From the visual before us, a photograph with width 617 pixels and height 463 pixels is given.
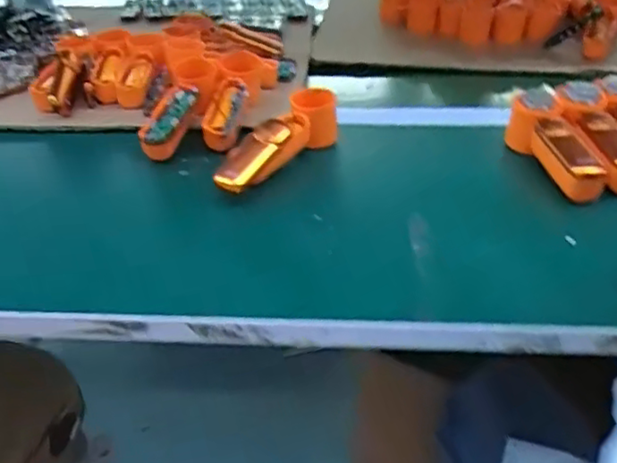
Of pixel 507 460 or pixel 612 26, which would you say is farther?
pixel 612 26

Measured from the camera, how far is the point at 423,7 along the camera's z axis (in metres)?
0.866

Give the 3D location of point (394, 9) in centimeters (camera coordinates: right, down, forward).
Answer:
(11.7, -30.0, 87.6)

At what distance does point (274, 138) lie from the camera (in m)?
0.535

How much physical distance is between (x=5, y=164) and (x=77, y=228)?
9.2cm

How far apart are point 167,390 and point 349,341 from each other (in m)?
0.775

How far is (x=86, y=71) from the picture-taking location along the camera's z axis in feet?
2.125

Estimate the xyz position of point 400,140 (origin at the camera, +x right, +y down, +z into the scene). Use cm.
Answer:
(9.0, -8.9, 63.8)

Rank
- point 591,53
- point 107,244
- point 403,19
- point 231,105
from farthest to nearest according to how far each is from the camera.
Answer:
point 403,19, point 591,53, point 107,244, point 231,105

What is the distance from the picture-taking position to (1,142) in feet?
2.002

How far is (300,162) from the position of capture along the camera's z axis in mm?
584

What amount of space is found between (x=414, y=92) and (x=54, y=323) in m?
0.523

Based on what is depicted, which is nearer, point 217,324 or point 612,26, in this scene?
point 217,324

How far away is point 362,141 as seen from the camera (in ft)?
2.052

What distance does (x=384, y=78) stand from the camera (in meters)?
0.766

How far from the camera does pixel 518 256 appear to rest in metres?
0.676

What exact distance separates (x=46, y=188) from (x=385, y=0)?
521mm

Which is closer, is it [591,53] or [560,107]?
[560,107]

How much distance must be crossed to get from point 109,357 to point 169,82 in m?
0.609

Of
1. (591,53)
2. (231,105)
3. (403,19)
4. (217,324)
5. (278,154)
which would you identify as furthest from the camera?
(403,19)

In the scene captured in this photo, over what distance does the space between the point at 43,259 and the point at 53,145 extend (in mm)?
130

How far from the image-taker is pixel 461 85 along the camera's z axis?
79.0cm

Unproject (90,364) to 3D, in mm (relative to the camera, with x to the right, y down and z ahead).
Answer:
(-367, 224, 1094)
